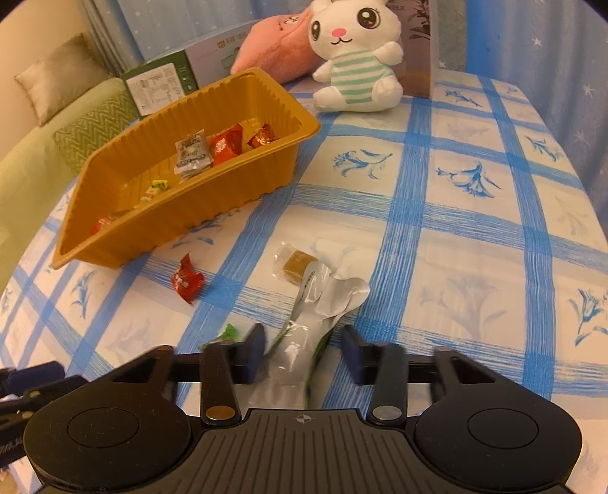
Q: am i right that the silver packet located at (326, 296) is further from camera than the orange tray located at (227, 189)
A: no
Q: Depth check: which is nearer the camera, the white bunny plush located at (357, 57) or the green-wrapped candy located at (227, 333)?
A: The green-wrapped candy is closer.
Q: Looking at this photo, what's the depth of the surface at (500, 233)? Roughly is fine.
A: I'd estimate 19cm.
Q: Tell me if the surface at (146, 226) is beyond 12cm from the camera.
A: yes
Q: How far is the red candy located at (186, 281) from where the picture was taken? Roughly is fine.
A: Its depth is about 21cm.
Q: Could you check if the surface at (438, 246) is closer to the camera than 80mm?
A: no
